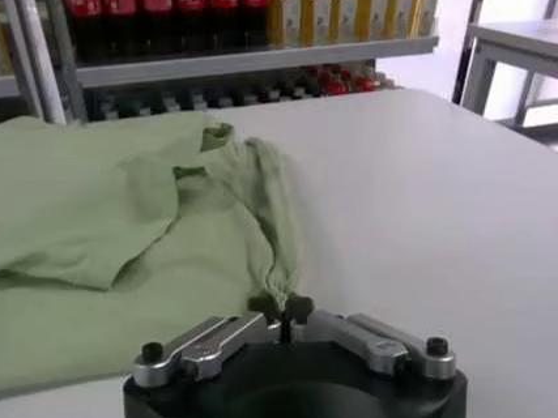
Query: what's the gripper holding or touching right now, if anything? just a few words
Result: a piece of green cloth
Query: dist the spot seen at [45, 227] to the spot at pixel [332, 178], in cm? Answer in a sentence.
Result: Taking depth into account, the spot seen at [45, 227] and the spot at pixel [332, 178] are 23.3 centimetres apart.
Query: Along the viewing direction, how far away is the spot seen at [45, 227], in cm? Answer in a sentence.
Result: From the lens, the spot seen at [45, 227] is about 30.6 centimetres away.
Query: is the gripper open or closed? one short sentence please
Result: the gripper is closed.
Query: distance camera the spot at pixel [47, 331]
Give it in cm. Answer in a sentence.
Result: Measured from the camera, the spot at pixel [47, 331] is 23.7 centimetres away.
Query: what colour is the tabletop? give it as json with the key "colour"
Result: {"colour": "white"}
